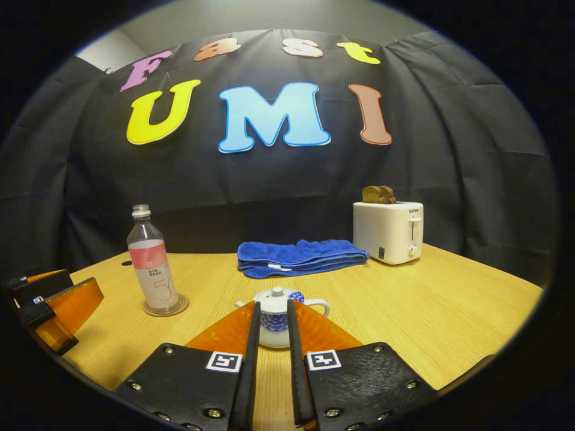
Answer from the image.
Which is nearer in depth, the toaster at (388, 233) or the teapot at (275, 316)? the teapot
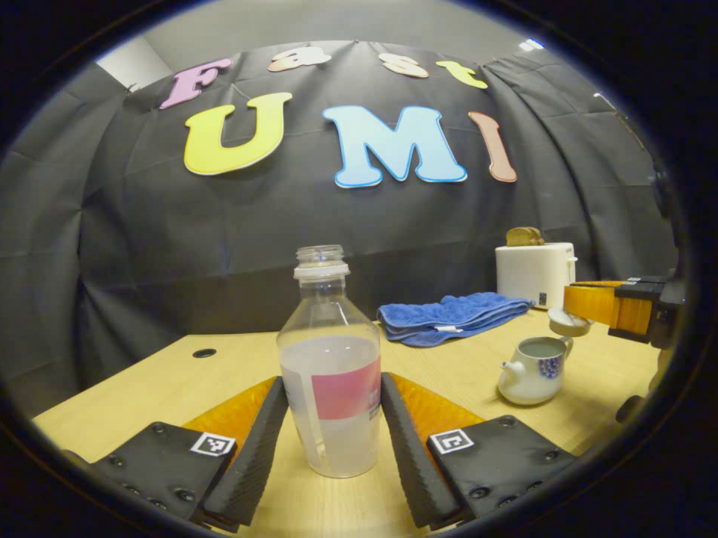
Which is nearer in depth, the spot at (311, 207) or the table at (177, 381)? the table at (177, 381)
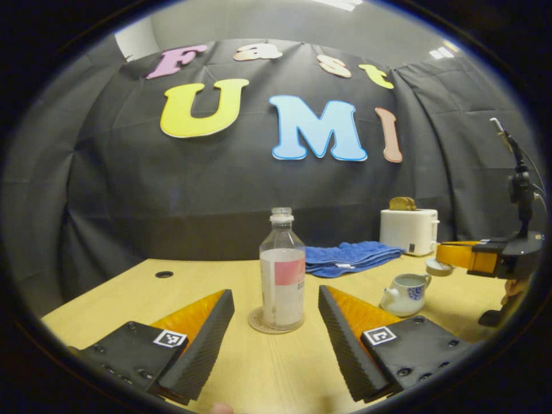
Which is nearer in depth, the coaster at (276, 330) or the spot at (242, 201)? the coaster at (276, 330)
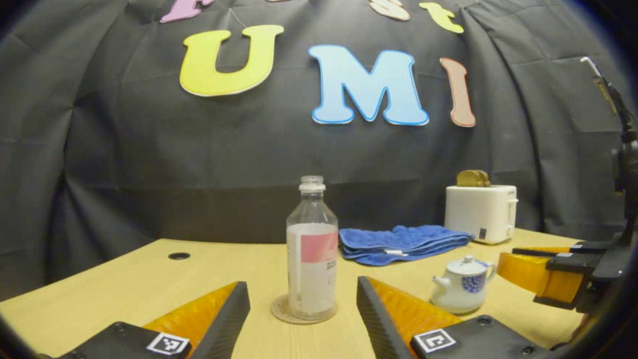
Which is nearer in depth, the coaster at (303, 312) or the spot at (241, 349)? the spot at (241, 349)
